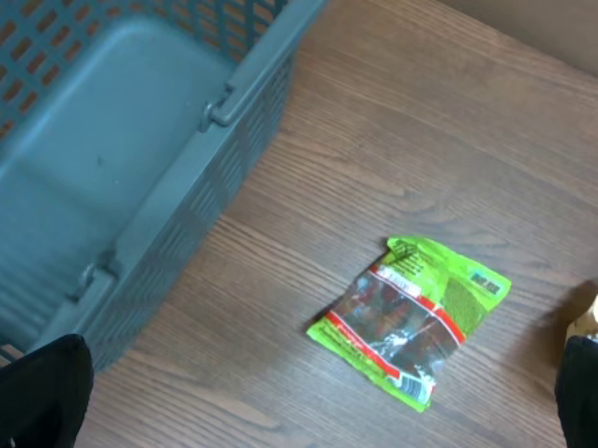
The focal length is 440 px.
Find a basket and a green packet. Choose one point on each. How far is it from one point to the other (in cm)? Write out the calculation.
Basket: at (87, 76), depth ≈ 50.8 cm
Green packet: at (411, 310), depth ≈ 44.4 cm
Difference in the image plane ≈ 44.1 cm
Depth difference = 50.8 - 44.4 = 6.4 cm
Straight-line distance = sqrt(difference in the image plane^2 + depth difference^2) = sqrt(44.1^2 + 6.4^2) = 44.6 cm
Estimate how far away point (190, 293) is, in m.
0.475
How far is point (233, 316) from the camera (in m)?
0.472
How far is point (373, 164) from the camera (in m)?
0.518
